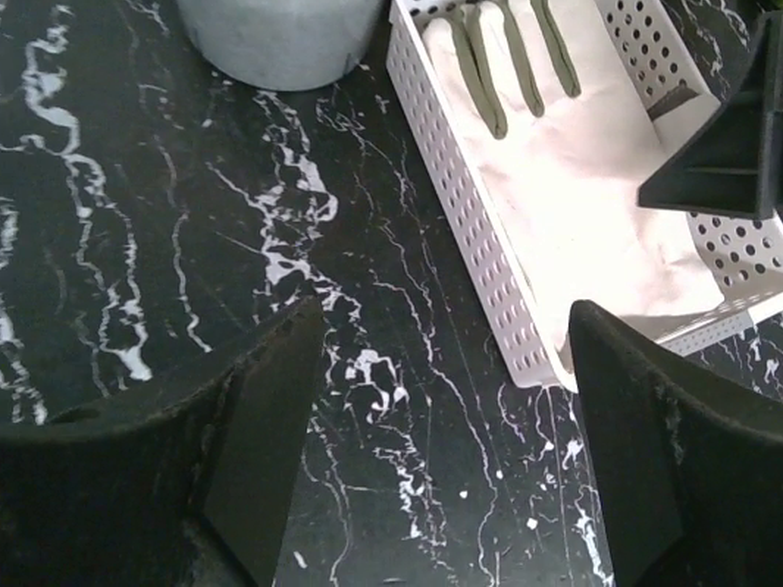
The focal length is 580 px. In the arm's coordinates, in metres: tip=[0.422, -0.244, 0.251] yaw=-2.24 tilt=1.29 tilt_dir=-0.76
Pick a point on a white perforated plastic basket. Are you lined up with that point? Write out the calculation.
White perforated plastic basket: at (755, 263)
Going straight down, the gripper lands at: (336, 414)
Offset right in the image ≈ 0.283 m
Offset up in the image ≈ 0.109 m
Image right, in the arm's axes = (cos(yaw), sin(yaw)) = (cos(-2.24), sin(-2.24)) = (-0.620, -0.784)
Image up, in the arm's axes = (-sin(yaw), cos(yaw)) = (0.784, -0.620)
Move = offset right × image right + offset up × image up = 0.283 × (-0.620, -0.784) + 0.109 × (0.784, -0.620) = (-0.090, -0.289) m
New position = tip + move = (0.422, -0.244) + (-0.090, -0.289) = (0.332, -0.533) m
Distance to move = √((-0.090)² + (-0.289)²) = 0.303 m
Lined up (within 0.02 m)? 0.303 ≥ 0.02, so no
